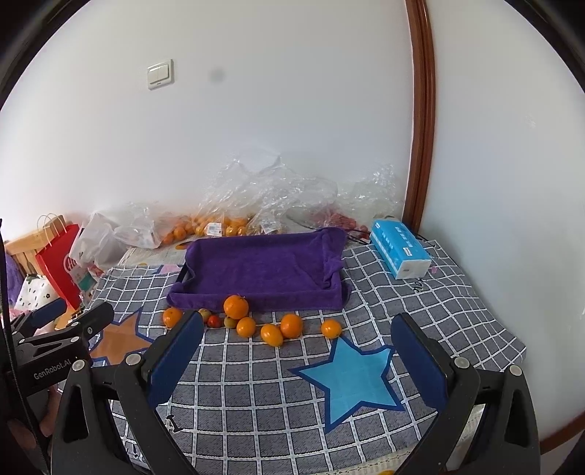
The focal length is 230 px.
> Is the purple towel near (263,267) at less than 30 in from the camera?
Yes.
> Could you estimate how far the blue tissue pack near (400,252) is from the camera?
17.1 in.
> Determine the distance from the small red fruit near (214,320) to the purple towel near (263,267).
7.0 in.
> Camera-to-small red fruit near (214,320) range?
14.2 in.
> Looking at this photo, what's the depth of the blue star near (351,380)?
11.0 in.
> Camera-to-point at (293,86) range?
20.1 in.
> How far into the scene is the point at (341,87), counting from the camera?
20.3 in.
